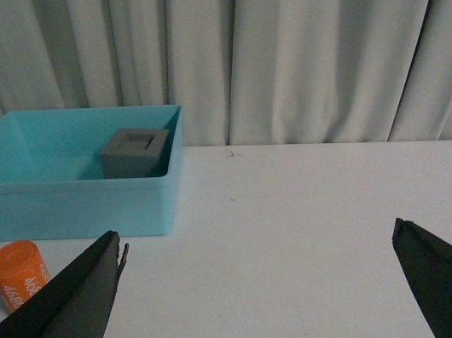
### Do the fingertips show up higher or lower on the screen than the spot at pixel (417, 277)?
In the photo, the fingertips appear higher than the spot at pixel (417, 277).

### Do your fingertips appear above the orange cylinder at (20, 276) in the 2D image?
Yes.

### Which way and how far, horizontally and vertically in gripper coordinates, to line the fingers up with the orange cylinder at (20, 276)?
The gripper should go 200mm to the left and 197mm down.

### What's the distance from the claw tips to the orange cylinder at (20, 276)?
I'd put it at 319mm.

